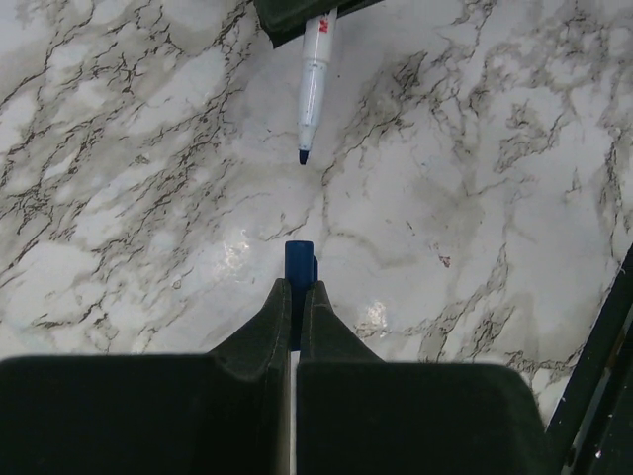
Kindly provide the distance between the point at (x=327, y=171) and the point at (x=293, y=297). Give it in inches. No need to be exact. 5
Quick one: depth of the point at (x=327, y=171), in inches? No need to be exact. 9
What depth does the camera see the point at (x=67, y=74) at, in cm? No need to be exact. 21
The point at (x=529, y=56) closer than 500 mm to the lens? Yes
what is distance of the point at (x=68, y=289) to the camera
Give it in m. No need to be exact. 0.18
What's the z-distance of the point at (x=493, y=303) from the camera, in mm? 239
